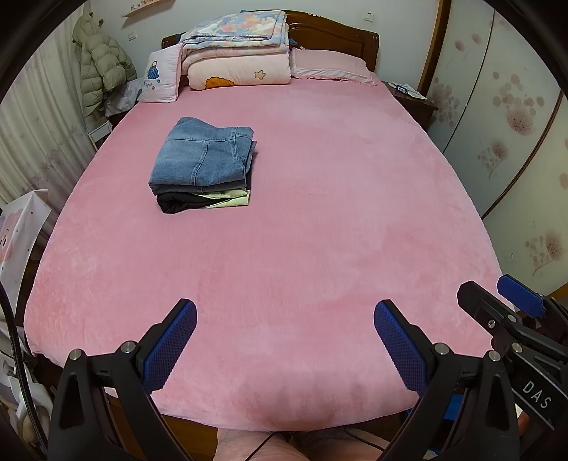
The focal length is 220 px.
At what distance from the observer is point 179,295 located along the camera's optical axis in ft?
1.42

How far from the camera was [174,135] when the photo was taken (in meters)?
0.59

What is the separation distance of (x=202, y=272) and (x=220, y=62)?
3.958 feet

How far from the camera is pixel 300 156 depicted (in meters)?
0.69

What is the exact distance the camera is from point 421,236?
1.748 ft

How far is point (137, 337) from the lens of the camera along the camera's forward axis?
371 millimetres

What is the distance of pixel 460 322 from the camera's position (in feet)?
1.29

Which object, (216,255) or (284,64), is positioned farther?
(284,64)

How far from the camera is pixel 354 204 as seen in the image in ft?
1.92

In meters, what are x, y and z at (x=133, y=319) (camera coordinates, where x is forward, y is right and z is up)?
(0.393, -0.344, -0.180)

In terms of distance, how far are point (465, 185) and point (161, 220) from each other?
1.89m

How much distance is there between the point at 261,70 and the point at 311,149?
0.75 metres

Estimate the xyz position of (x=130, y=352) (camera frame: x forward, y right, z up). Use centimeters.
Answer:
(6.6, -6.4, -4.7)

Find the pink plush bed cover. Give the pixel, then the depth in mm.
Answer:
(320, 231), 534 mm

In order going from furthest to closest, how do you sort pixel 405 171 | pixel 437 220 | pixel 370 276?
pixel 405 171 → pixel 437 220 → pixel 370 276

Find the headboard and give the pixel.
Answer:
[334,35]

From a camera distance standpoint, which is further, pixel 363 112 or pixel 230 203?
pixel 363 112

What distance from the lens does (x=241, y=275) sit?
0.47 m

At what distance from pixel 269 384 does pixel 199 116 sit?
1066 millimetres
